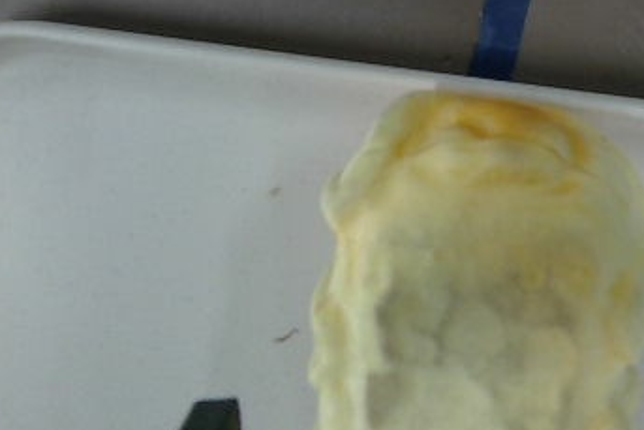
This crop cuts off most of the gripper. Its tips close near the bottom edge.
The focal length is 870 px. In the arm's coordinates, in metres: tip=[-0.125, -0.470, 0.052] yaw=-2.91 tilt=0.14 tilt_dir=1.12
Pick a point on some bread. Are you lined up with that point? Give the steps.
Bread: pixel (481, 299)
Going straight down, the gripper lands at: (502, 385)
Error right in the image ≈ -0.004 m
Error up in the image ≈ 0.017 m
Image right, in the arm's axes = (cos(yaw), sin(yaw)) = (cos(-2.91), sin(-2.91)) = (-0.973, -0.230)
Image up, in the arm's axes = (-sin(yaw), cos(yaw)) = (0.230, -0.973)
Move = error right × image right + error up × image up = -0.004 × (-0.973, -0.230) + 0.017 × (0.230, -0.973) = (0.008, -0.016) m
New position = tip + move = (-0.125, -0.470) + (0.008, -0.016) = (-0.117, -0.486) m
Length of the move = √(0.008² + (-0.016)²) = 0.018 m
Lined up (within 0.02 m)? 0.018 < 0.02, so yes
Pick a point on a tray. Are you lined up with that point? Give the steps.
Tray: pixel (115, 237)
Going straight down, the gripper lands at: (502, 385)
Error right in the image ≈ -0.097 m
Error up in the image ≈ 0.012 m
Image right, in the arm's axes = (cos(yaw), sin(yaw)) = (cos(-2.91), sin(-2.91)) = (-0.973, -0.230)
Image up, in the arm's axes = (-sin(yaw), cos(yaw)) = (0.230, -0.973)
Move = error right × image right + error up × image up = -0.097 × (-0.973, -0.230) + 0.012 × (0.230, -0.973) = (0.097, 0.011) m
New position = tip + move = (-0.125, -0.470) + (0.097, 0.011) = (-0.028, -0.459) m
Length of the move = √(0.097² + 0.011²) = 0.098 m
Lined up (within 0.02 m)? 0.098 ≥ 0.02, so no
